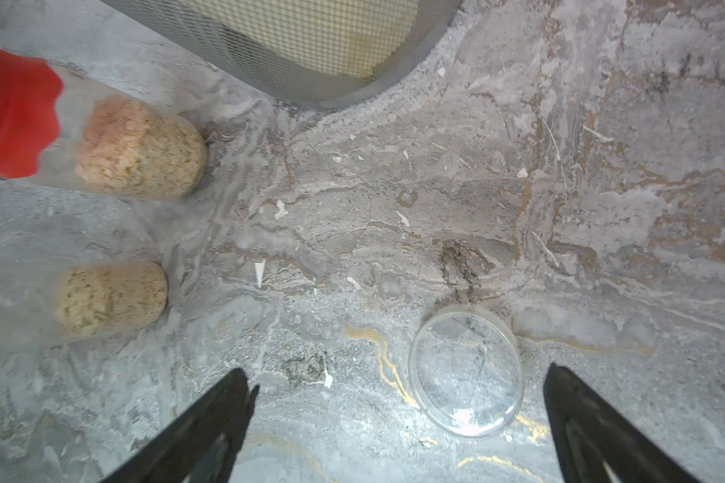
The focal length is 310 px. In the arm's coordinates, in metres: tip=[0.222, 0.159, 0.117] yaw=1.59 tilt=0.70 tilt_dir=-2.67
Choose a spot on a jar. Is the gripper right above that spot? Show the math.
Jar: pixel (67, 133)
Going straight down, the gripper lands at: (462, 324)
Offset right in the picture ≈ -0.217 m
Offset up in the picture ≈ 0.106 m
Picture right, in the arm's axes = (cos(yaw), sin(yaw)) = (cos(1.59), sin(1.59)) = (-0.019, 1.000)
Picture up, in the arm's axes = (-sin(yaw), cos(yaw)) = (-1.000, -0.019)
Move = offset right × picture right + offset up × picture up = -0.217 × (-0.019, 1.000) + 0.106 × (-1.000, -0.019) = (-0.102, -0.219) m
New position = tip + move = (0.222, 0.159) + (-0.102, -0.219) = (0.120, -0.060) m
Length of the move = √((-0.102)² + (-0.219)²) = 0.242 m
Lined up (within 0.02 m)? 0.242 ≥ 0.02, so no
